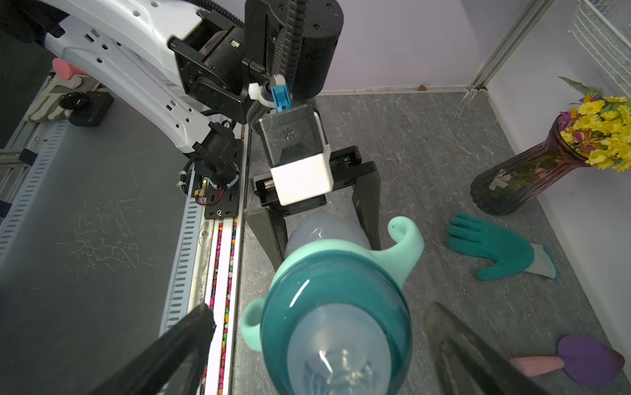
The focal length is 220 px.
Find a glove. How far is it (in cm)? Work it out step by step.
Pixel: (478, 237)
Edge pixels: (490, 280), (510, 230)
Size in pixels = sqrt((510 - 490)**2 + (280 - 230)**2) = 54 px
Physical size ~ 12.0 cm
Distance = focal length * physical size / size in pixels = 220 * 12.0 / 54 = 48.9 cm
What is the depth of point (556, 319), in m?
0.431
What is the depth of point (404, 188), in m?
0.536
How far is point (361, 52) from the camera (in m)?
0.603
